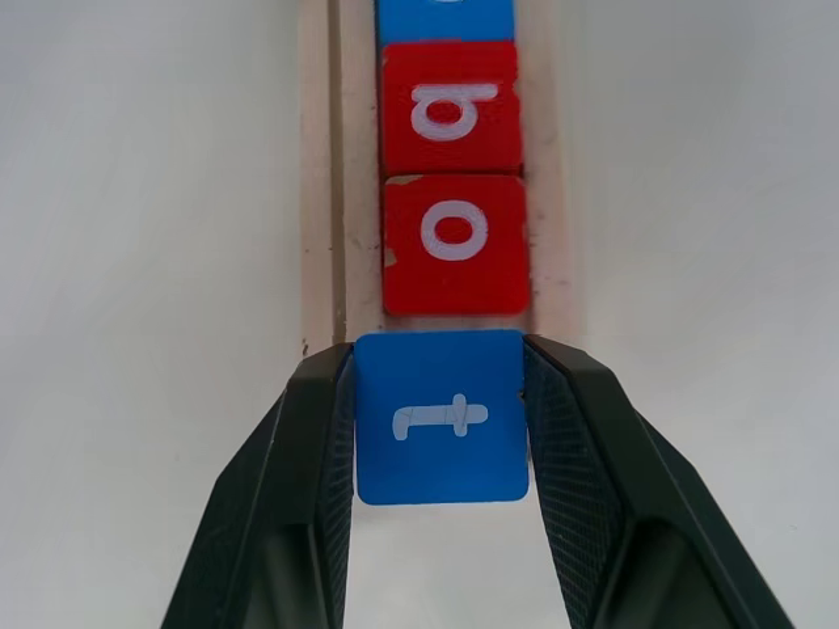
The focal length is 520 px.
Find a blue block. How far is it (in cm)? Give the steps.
Position in the image: (441, 426)
Endpoints: (438, 333), (443, 502)
Apparent span = sqrt((443 - 438)**2 + (502 - 333)**2) = 169 px
Real span ~ 3.2 cm
Depth = focal length * real span / apparent span = 520 * 3.2 / 169 = 9.8 cm
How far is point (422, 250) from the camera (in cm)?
10.4
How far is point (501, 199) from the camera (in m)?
0.105
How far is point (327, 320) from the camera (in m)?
0.113
